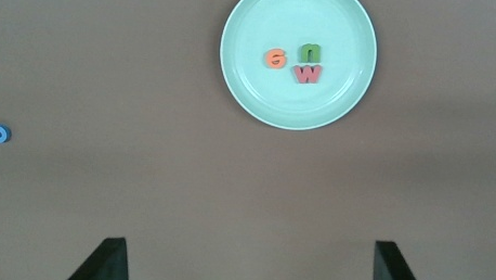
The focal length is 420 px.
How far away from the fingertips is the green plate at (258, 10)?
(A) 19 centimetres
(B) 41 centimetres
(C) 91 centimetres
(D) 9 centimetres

B

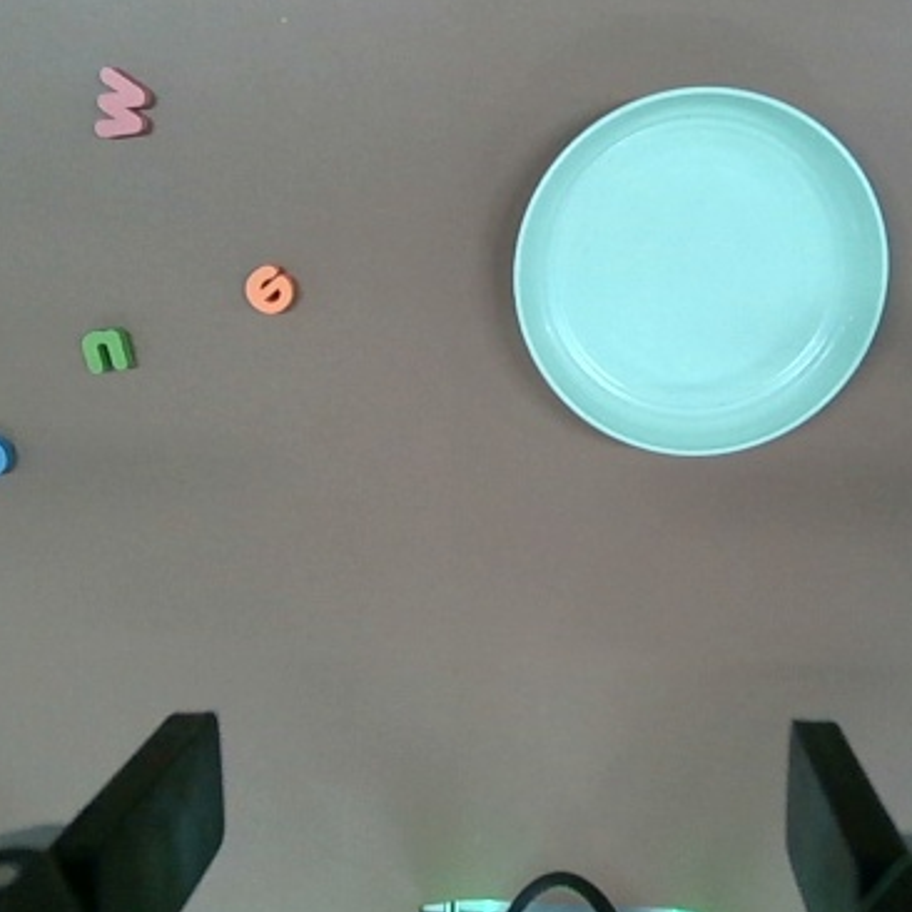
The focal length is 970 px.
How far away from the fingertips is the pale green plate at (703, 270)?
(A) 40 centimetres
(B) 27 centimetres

A

